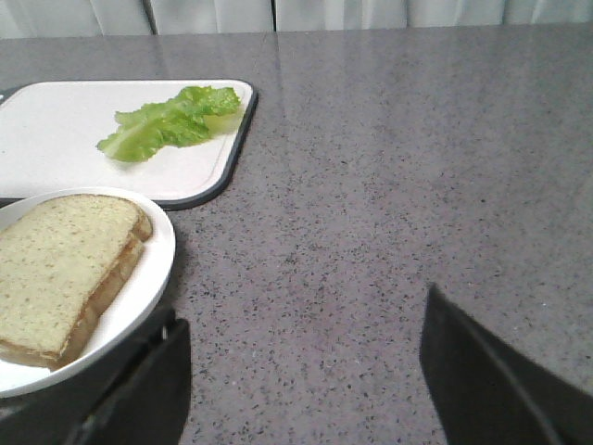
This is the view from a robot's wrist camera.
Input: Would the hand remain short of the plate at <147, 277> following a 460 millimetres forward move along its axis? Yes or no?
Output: No.
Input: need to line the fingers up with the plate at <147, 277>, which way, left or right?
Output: Left.
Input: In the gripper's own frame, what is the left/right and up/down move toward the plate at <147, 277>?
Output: 107 millimetres to the left / 86 millimetres down.
